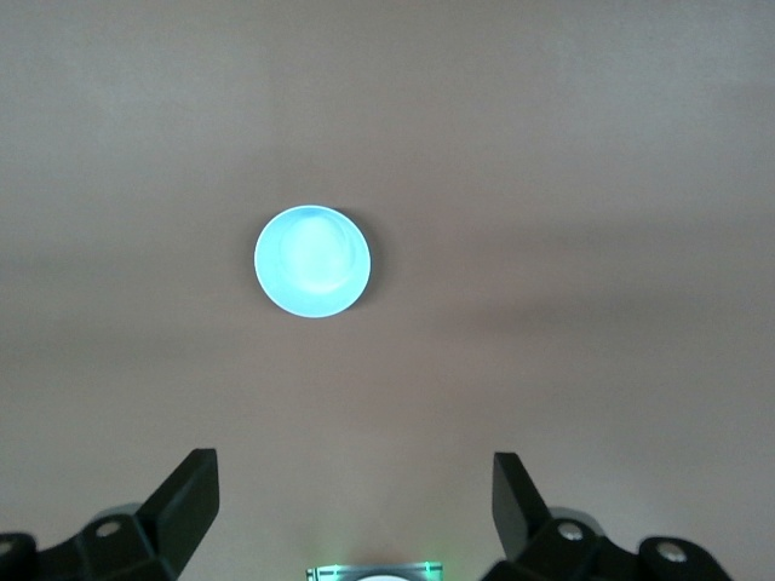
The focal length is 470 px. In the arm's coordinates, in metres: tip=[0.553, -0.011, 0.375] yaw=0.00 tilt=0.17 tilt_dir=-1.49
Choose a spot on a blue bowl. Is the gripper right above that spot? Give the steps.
Blue bowl: pixel (313, 260)
Going straight down, the gripper lands at: (372, 251)
Error right in the image ≈ -0.066 m
Error up in the image ≈ -0.011 m
Image right, in the arm's axes = (cos(yaw), sin(yaw)) = (cos(0.00), sin(0.00)) = (1.000, 0.000)
Image up, in the arm's axes = (-sin(yaw), cos(yaw)) = (0.000, 1.000)
Move = error right × image right + error up × image up = -0.066 × (1.000, 0.000) + (-0.011) × (0.000, 1.000) = (-0.066, -0.011) m
Target = tip + move = (0.553, -0.011) + (-0.066, -0.011) = (0.487, -0.022) m
Distance to move = √((-0.066)² + (-0.011)²) = 0.067 m
Lined up (within 0.02 m)? 0.067 ≥ 0.02, so no
